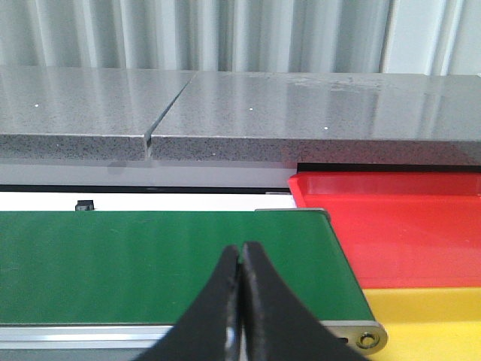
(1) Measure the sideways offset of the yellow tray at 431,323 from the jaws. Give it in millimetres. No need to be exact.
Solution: 167 mm to the right.
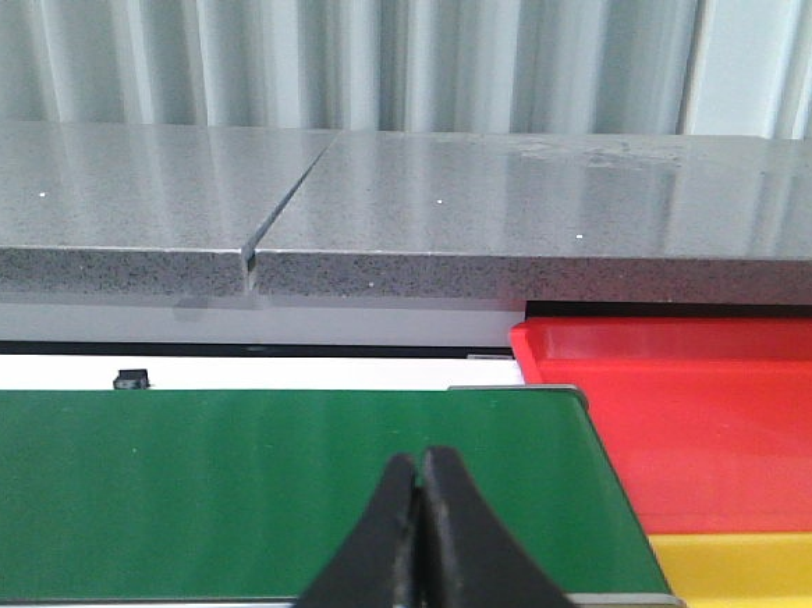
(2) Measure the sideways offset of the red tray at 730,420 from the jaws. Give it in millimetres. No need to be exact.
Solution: 217 mm to the right.
